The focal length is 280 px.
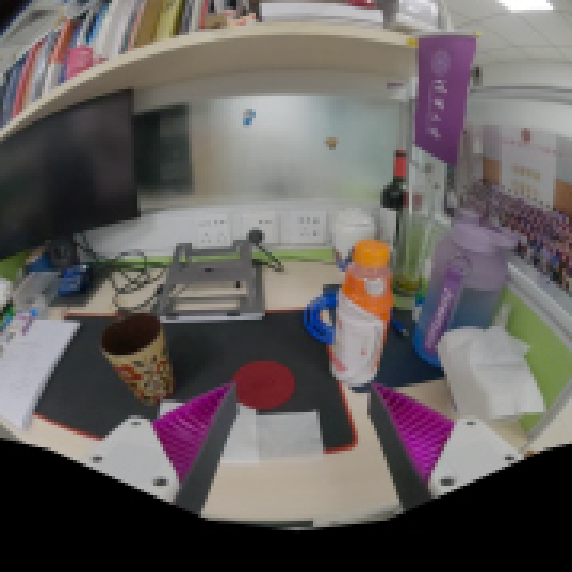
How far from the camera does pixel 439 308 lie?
0.298m

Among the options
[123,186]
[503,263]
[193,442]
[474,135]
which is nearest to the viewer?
[193,442]

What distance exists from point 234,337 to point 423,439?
391 millimetres

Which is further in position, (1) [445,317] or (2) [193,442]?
(1) [445,317]

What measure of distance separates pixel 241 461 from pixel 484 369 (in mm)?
276

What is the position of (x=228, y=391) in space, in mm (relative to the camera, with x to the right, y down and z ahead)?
(-29, 52, 130)

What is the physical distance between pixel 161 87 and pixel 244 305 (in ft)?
1.743

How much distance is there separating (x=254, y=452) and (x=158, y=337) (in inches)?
6.61

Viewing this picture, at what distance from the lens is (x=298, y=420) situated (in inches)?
12.24

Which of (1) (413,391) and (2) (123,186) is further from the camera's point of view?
(2) (123,186)

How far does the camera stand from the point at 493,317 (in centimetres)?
30.2

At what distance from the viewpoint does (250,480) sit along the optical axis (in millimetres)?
243

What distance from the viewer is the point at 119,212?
54.9 cm

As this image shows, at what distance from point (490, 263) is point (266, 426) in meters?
0.330

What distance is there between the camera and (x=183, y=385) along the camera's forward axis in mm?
357

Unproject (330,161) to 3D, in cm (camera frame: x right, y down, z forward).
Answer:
(10.2, -29.0, 60.0)

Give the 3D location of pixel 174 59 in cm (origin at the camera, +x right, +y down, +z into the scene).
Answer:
(-20.8, -40.2, 33.8)

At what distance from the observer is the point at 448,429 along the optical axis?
82mm

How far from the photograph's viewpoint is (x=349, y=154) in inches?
23.35

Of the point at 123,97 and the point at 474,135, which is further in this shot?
the point at 123,97

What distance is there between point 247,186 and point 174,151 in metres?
0.202

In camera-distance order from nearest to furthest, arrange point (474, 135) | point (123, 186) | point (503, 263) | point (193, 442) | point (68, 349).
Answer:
1. point (193, 442)
2. point (503, 263)
3. point (474, 135)
4. point (68, 349)
5. point (123, 186)

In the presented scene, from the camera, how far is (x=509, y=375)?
8.04 inches
